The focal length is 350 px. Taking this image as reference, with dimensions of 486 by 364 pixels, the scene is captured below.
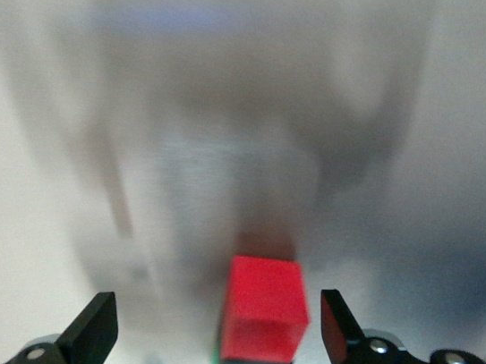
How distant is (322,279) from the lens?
207 mm

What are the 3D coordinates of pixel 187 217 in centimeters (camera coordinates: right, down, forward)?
(-2.8, 1.8, 17.6)

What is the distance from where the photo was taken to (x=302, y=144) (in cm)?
15.5

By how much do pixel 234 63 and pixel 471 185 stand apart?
0.133 metres

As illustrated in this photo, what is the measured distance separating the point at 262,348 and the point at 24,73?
0.162 m

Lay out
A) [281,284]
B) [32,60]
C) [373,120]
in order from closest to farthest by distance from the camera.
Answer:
[32,60] < [373,120] < [281,284]

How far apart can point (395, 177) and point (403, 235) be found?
41 mm

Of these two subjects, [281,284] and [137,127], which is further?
[281,284]

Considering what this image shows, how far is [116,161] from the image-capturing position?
156 mm

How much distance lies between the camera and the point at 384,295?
0.219 metres

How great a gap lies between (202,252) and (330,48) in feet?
0.398

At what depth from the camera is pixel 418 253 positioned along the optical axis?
199 millimetres

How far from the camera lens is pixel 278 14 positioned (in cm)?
12.4

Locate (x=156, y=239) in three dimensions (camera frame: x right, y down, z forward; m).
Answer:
(-0.045, 0.030, 0.184)

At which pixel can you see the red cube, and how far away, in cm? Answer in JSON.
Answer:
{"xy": [262, 309], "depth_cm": 16.4}

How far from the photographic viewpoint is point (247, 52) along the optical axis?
131 mm

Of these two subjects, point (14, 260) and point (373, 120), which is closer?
point (373, 120)

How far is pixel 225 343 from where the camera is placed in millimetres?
179
